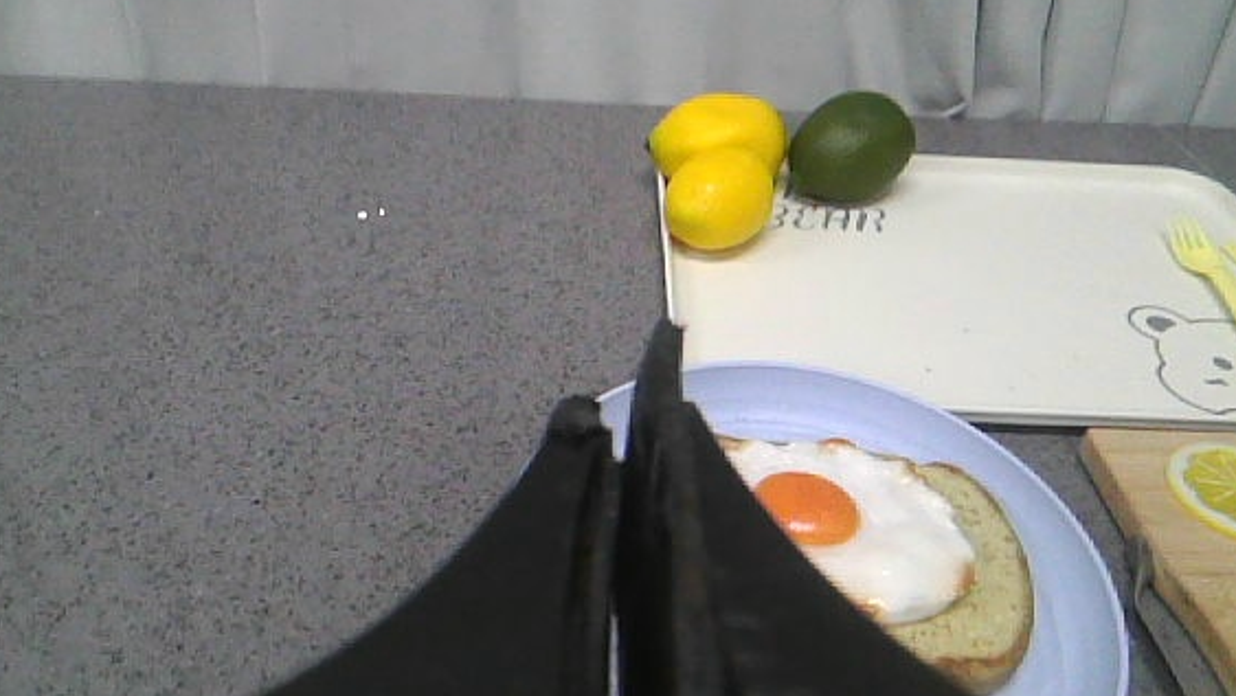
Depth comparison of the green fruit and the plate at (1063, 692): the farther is the green fruit.
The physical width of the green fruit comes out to 8cm.
